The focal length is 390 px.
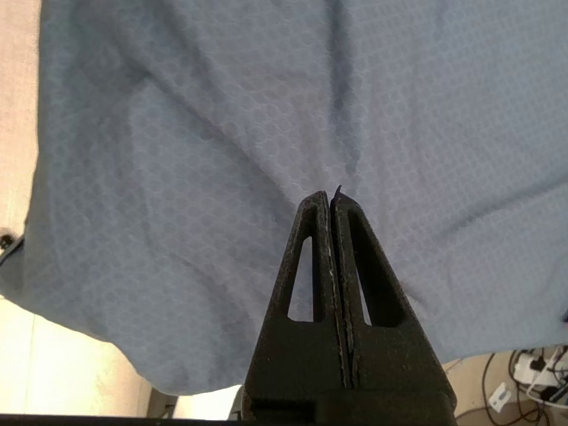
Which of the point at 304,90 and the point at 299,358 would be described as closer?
the point at 299,358

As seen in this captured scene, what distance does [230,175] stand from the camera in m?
0.201

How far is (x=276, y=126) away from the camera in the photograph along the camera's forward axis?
18.4cm

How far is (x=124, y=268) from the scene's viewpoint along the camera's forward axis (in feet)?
0.689

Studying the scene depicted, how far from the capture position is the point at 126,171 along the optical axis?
0.195 metres

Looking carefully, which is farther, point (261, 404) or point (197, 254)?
point (197, 254)

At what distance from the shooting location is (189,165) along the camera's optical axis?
19.6 centimetres

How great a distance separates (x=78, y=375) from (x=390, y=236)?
0.724m

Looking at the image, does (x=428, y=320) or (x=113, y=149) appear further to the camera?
(x=428, y=320)

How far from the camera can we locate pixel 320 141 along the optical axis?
0.680 feet

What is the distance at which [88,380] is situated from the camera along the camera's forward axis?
736 mm

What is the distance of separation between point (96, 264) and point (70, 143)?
65 millimetres

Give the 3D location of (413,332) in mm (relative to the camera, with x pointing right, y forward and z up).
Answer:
(27, 79, -25)

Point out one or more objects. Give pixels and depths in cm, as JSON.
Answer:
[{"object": "power strip", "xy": [543, 367], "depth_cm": 113.5}]

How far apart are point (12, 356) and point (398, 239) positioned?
735mm

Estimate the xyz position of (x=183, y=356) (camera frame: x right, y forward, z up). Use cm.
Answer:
(-6.3, 24.2, -9.0)

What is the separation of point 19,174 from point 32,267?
50.9 cm

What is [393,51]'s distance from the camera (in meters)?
0.219
